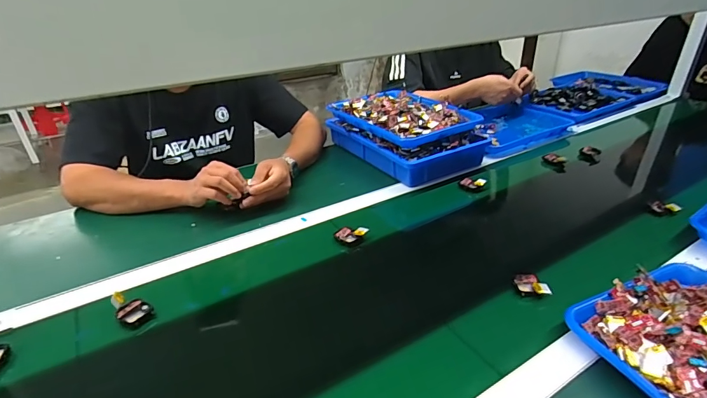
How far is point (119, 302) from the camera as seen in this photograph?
547mm

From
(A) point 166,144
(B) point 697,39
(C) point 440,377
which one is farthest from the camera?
(B) point 697,39

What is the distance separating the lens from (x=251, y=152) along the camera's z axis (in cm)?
108.2

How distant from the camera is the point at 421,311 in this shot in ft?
5.035

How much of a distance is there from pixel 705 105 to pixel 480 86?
88.8 cm

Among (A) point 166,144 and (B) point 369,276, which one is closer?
(A) point 166,144

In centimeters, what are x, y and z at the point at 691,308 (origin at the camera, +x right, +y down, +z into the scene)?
(38.6, 12.5, 45.4)

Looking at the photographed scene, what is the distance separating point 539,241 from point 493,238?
0.549 feet

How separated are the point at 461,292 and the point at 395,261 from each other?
0.909ft

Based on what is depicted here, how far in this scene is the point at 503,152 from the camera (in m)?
0.987

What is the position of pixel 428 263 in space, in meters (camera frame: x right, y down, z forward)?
(0.296, 0.255, 1.570)

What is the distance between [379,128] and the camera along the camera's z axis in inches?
34.50

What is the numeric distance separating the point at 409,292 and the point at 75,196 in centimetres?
115.7

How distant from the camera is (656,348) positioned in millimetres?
427

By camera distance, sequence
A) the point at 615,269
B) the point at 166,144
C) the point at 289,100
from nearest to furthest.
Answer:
the point at 615,269
the point at 166,144
the point at 289,100

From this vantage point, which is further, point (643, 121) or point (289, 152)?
point (643, 121)

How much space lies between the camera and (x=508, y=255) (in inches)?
58.12

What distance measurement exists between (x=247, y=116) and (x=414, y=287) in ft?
3.048

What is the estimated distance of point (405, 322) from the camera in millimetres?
1512

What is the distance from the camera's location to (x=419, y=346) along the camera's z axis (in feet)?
1.558

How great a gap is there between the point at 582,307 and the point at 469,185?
36.1cm

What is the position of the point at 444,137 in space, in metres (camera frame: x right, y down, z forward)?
(0.196, -0.133, 0.859)

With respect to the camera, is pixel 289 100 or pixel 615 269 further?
pixel 289 100
